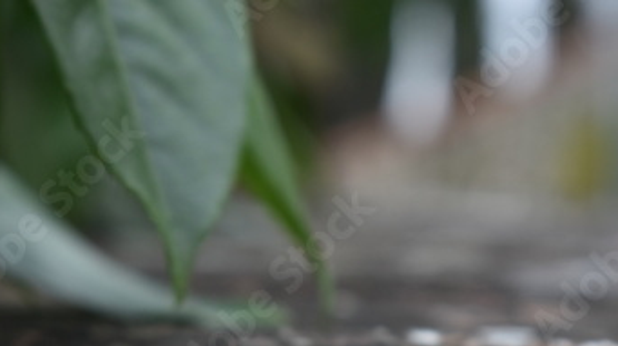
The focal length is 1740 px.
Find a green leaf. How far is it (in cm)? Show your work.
Pixel: (278, 180)
Opposite edges: (252, 78), (328, 310)
Apparent size = √((328 - 252)² + (310 - 78)²) = 244 px
Physical size ≈ 5.0 cm
Distance from the camera = focal length · physical size / apparent size = 1740 · 5.0 / 244 = 35.7 cm
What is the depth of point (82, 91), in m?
0.309
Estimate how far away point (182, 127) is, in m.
0.316
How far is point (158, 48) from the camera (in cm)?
31.8
